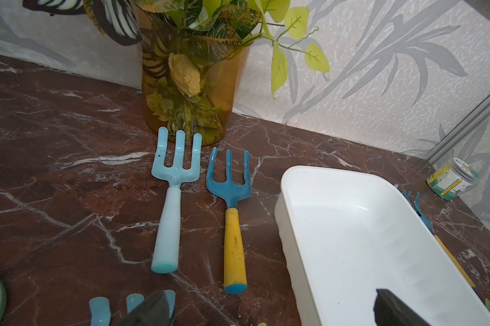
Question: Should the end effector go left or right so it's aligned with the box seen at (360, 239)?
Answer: Right.

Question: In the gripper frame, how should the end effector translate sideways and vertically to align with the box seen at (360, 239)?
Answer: Right: 156 mm and down: 158 mm.

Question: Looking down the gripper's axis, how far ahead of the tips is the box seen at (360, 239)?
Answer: 220 mm.

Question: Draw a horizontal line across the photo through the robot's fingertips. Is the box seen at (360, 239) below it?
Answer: No.

